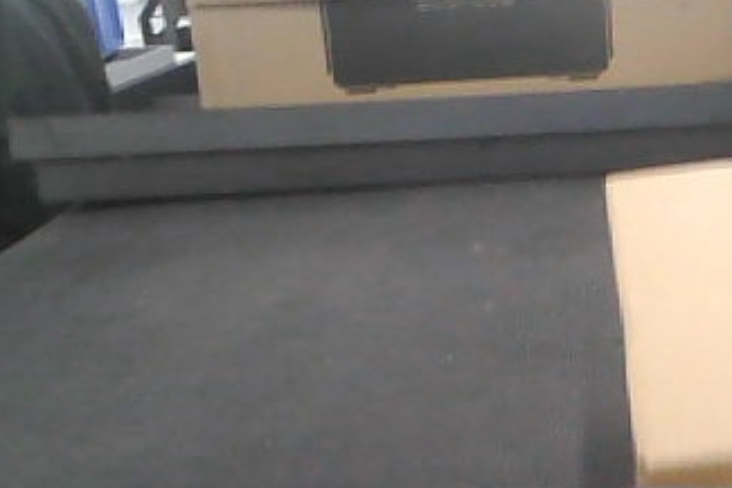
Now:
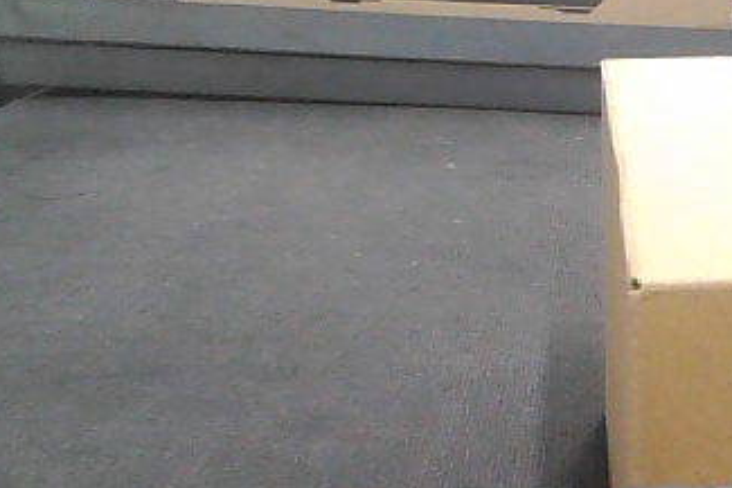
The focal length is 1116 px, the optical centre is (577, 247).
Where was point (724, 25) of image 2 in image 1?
[727, 77]
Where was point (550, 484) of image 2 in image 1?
out of view
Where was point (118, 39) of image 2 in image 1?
[149, 150]
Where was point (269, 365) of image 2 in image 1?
[321, 481]
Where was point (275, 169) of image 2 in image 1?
[310, 268]
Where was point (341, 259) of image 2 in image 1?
[380, 359]
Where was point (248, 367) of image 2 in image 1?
[302, 485]
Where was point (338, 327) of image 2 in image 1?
[383, 433]
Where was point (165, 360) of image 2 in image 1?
[223, 486]
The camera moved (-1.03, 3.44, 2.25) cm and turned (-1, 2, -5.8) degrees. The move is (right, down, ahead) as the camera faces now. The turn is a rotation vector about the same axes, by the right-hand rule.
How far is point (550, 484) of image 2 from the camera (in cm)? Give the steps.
Same point in image 1: out of view, so can't triangulate
Depth ≈ 41.7 cm
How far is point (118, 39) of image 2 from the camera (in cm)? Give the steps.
Same point in image 1: (149, 150)
Lens distortion: small
Corrected for the turn = (149, 150) rotated by (1, -2, 5.8) degrees = (116, 83)
Shift in y = 83 - 39 = 44 px
Pixels from centre = 83 - 247 = -164 px
Depth = (focal length · move down - pixels from centre · move ahead) / shift = (1116 · 3.44 - (-164) · 2.25) / 44 = (3839.04 - (-369)) / 44 = 4208.04 / 44 = 95.6 cm
